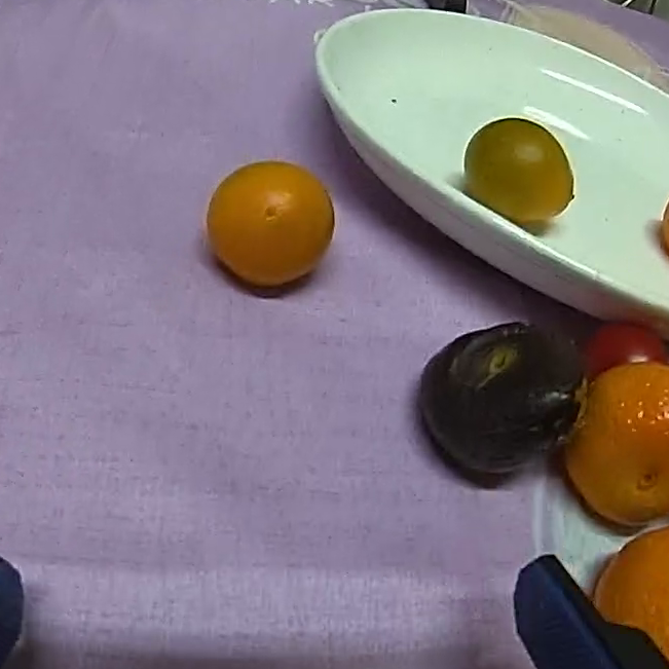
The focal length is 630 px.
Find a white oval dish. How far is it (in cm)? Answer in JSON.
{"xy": [411, 79], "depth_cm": 28.6}
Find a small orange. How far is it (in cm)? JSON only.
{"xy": [268, 223], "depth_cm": 17.2}
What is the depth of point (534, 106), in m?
0.302
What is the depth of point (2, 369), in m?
0.157
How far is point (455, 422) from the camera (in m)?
0.148
